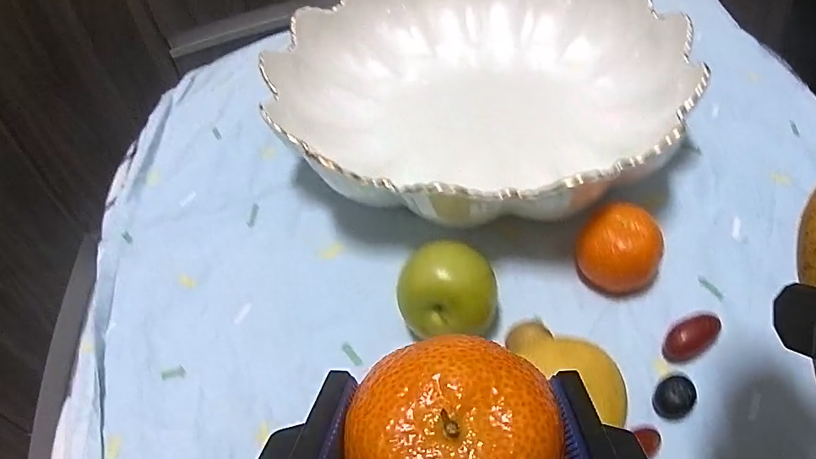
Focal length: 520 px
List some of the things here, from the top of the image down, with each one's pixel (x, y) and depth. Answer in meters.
1. green apple: [444, 286]; 0.227 m
2. yellow pear: [602, 379]; 0.186 m
3. blueberry: [675, 396]; 0.211 m

